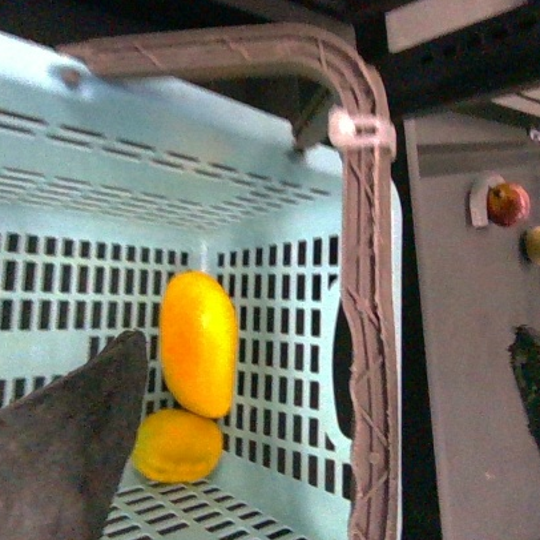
Q: Which direction should the long yellow mango be nudged, left or right, to bring it sideways toward the handle in the picture?
A: right
Q: Which way, left or right, should the handle be pushed, as seen from the camera, to bring it to the middle of the picture?
A: left
Q: If I draw an arrow from the gripper to the long yellow mango, does it point left or right?
A: left
